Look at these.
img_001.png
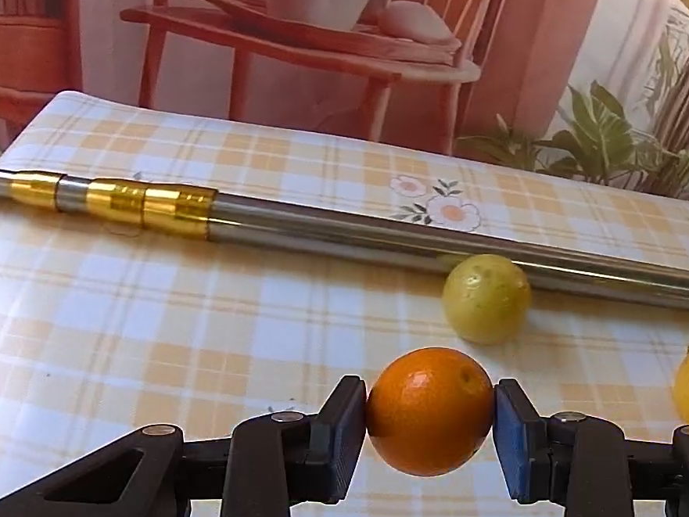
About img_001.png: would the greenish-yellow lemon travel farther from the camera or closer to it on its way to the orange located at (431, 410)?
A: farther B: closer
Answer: B: closer
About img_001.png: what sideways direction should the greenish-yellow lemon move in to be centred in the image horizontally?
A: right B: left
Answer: B: left
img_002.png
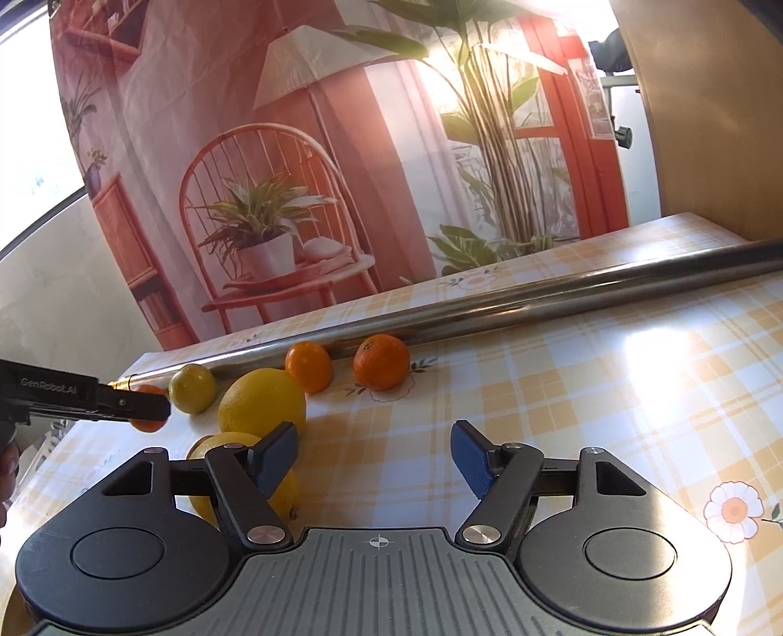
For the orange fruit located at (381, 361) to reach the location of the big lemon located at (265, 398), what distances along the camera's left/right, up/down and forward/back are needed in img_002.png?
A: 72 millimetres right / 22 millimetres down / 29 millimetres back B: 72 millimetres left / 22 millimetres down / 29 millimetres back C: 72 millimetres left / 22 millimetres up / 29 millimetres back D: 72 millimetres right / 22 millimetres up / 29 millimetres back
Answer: B: 72 millimetres left / 22 millimetres down / 29 millimetres back
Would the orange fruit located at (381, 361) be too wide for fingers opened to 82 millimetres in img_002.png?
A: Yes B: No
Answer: B: No
